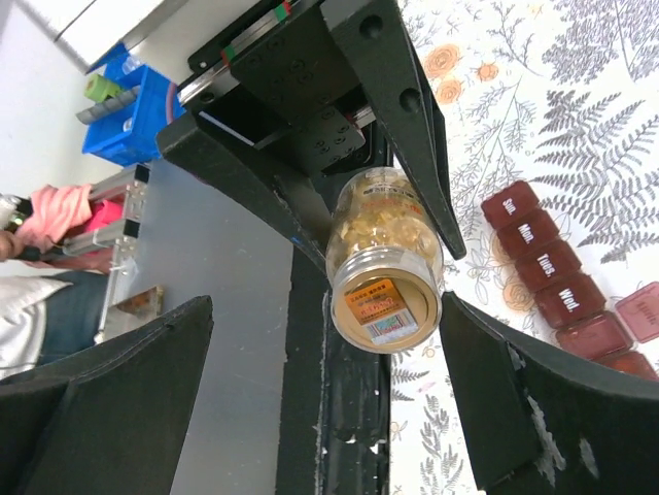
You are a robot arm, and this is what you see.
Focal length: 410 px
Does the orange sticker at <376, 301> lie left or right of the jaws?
My answer: right.
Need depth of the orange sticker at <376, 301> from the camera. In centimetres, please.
Roughly 14.4 cm.
